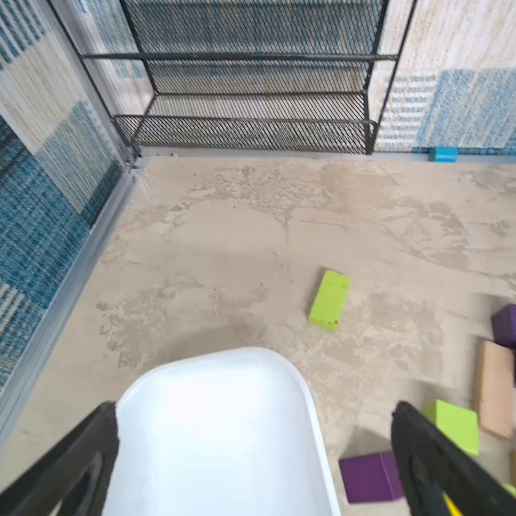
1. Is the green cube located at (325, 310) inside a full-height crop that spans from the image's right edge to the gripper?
Yes
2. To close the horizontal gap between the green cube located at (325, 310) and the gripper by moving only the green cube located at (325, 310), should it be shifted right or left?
Left
